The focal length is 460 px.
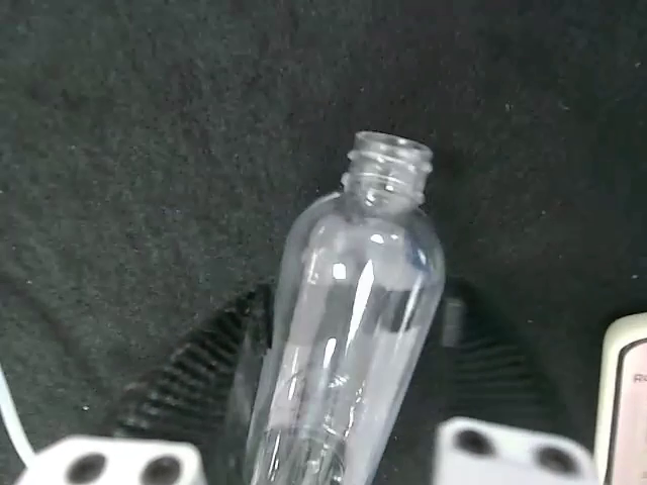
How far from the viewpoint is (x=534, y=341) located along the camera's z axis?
0.471 ft

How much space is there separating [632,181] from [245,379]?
0.11 meters

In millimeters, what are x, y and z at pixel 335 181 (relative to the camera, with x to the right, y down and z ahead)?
(5, -15, 124)

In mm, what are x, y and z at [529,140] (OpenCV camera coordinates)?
(55, -25, 118)

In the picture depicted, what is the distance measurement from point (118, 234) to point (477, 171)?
0.10 m

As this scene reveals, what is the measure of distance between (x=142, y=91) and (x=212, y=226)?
0.131 ft

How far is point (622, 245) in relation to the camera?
0.13 metres

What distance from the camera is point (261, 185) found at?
0.412ft

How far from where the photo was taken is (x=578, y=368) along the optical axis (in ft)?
0.48

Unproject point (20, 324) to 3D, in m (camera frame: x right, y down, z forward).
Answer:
(-0.095, 0.028, 0.147)

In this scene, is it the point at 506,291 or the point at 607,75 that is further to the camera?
the point at 506,291

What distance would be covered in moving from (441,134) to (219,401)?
83mm

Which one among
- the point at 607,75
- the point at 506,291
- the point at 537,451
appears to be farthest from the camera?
the point at 506,291

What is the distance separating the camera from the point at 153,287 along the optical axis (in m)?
0.14

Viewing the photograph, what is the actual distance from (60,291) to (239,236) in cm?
6.0

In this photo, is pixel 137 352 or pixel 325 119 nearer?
pixel 325 119

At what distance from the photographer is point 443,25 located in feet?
0.35

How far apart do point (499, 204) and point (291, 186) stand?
0.187 feet

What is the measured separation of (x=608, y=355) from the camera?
14.4 centimetres

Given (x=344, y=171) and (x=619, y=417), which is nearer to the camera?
(x=344, y=171)

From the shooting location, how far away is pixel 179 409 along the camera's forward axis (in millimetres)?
88

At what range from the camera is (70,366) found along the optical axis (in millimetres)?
153

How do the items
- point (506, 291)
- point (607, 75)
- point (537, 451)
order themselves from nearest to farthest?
point (537, 451) → point (607, 75) → point (506, 291)
